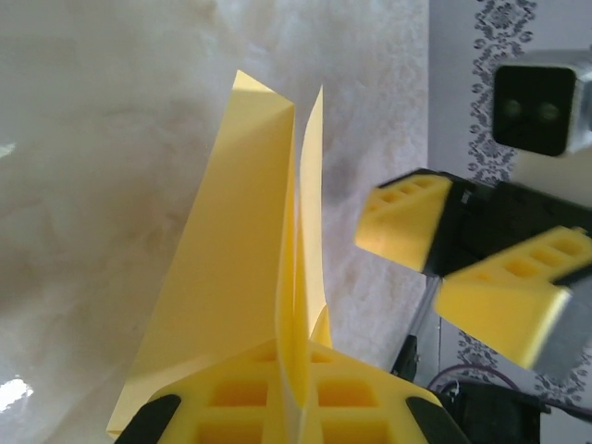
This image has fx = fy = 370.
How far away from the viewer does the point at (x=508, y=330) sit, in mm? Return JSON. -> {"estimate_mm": 113}
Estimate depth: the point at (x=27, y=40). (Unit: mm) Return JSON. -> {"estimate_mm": 92}
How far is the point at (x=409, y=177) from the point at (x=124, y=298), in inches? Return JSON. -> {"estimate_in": 5.9}
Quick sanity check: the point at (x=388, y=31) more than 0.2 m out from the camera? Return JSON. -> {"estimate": true}
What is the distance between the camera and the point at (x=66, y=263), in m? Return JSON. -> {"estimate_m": 0.106}
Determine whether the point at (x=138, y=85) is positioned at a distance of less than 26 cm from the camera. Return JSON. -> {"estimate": true}
